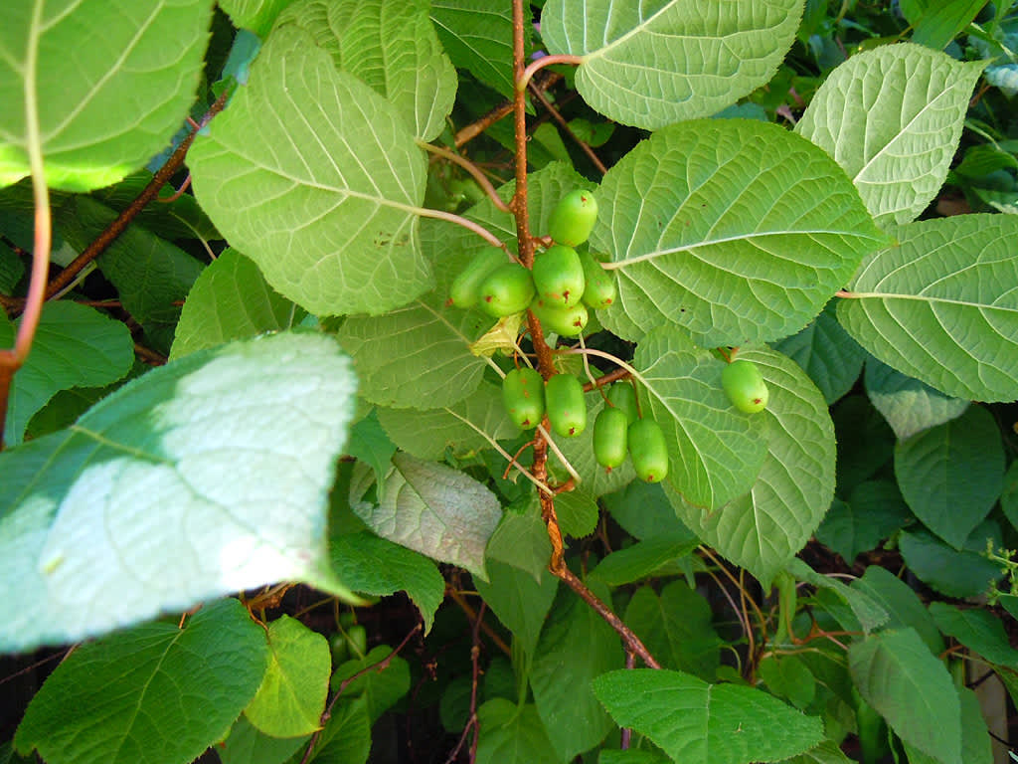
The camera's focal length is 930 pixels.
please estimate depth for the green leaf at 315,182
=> The depth is 11.5 in.
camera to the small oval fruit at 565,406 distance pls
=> 13.0 in, roughly.
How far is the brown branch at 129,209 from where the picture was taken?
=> Its depth is about 16.5 in.
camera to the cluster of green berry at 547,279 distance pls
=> It's about 11.6 in away.
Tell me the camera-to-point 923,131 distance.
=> 15.2 in from the camera.
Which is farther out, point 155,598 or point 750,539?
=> Point 750,539, by depth.
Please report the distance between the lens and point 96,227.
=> 17.2 in, roughly.
